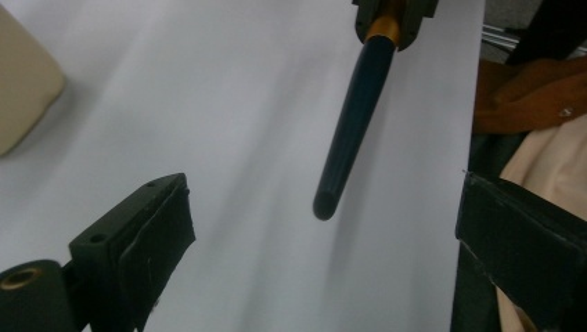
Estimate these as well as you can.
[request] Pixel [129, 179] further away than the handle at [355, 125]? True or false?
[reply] True.
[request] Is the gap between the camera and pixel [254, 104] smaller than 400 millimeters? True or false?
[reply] True.
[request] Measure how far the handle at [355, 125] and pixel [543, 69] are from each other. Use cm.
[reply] My estimate is 31.0 centimeters.
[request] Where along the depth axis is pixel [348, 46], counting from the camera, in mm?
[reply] It's about 248 millimeters away.
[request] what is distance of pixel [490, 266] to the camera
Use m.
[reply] It's about 0.081 meters away.
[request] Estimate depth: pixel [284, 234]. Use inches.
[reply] It's about 7.4 inches away.
